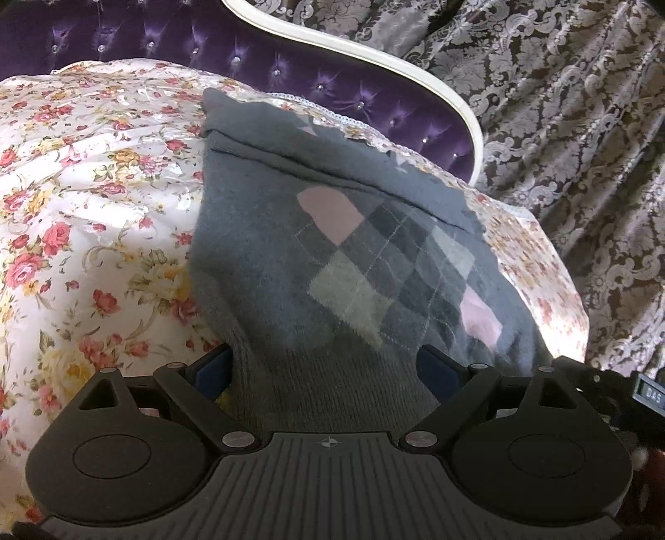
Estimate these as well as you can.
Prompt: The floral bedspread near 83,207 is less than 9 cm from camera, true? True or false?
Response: false

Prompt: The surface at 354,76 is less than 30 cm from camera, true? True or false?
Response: false

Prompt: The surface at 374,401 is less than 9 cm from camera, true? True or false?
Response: false

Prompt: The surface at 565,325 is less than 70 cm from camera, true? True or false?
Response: true

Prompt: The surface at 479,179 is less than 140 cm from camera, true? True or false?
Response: true

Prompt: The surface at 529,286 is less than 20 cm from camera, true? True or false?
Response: false

